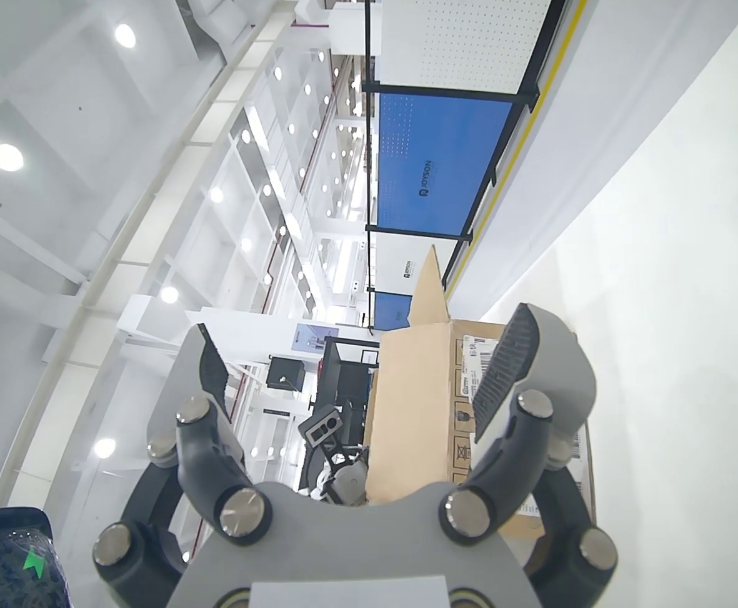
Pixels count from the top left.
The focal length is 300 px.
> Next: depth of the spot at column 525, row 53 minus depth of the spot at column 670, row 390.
1.58 m.
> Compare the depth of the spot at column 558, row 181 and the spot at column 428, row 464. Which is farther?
The spot at column 558, row 181.
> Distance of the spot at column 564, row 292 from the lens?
0.40 m.
